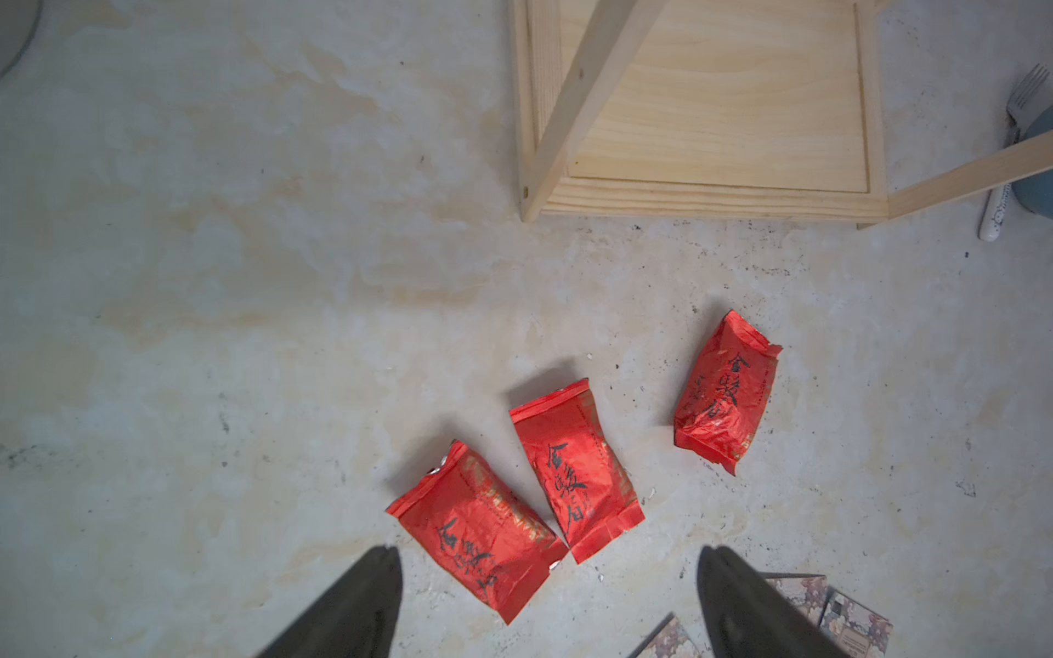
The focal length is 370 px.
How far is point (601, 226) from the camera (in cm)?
25.8
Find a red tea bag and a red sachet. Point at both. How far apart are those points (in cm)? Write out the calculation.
Red tea bag: pixel (484, 535), depth: about 20.9 cm
Red sachet: pixel (583, 478), depth: about 23.0 cm
Offset across the image: about 6.3 cm
Depth offset = 23.0 - 20.9 = 2.1 cm
Distance = sqrt(offset across the image^2 + depth offset^2) = sqrt(6.3^2 + 2.1^2) = 6.6 cm
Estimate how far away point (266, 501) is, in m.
0.203
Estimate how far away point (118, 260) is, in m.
0.188
